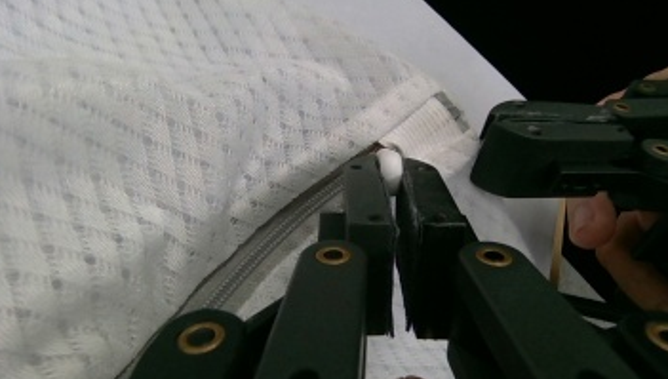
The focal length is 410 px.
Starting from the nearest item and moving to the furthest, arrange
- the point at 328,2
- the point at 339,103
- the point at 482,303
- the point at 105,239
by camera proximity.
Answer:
the point at 482,303 → the point at 105,239 → the point at 339,103 → the point at 328,2

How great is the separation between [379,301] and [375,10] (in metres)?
0.197

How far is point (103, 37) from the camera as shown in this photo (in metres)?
0.140

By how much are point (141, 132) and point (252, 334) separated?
6.0 cm

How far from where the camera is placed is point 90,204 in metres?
0.091

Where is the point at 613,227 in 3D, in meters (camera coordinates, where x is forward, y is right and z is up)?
(0.146, 0.102, -0.014)

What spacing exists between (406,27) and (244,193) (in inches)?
6.99

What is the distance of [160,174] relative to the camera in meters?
0.098

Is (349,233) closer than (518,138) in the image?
Yes

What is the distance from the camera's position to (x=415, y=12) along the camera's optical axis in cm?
25.9

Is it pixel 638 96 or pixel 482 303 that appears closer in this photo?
pixel 482 303

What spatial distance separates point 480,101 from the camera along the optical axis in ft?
0.805

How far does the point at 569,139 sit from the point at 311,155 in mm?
71

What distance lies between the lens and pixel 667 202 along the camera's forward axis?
0.114 metres

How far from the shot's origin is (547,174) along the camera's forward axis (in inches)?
4.58

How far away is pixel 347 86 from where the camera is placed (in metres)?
0.133

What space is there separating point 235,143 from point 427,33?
0.189 m

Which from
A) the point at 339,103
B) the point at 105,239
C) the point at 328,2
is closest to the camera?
the point at 105,239

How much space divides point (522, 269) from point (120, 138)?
0.089m

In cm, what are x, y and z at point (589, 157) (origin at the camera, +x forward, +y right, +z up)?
(11.3, 7.1, 0.9)

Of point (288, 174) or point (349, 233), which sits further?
point (288, 174)

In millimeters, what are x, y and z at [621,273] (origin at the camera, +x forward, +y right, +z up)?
(172, 123, -36)

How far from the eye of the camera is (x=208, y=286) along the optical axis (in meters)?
0.105
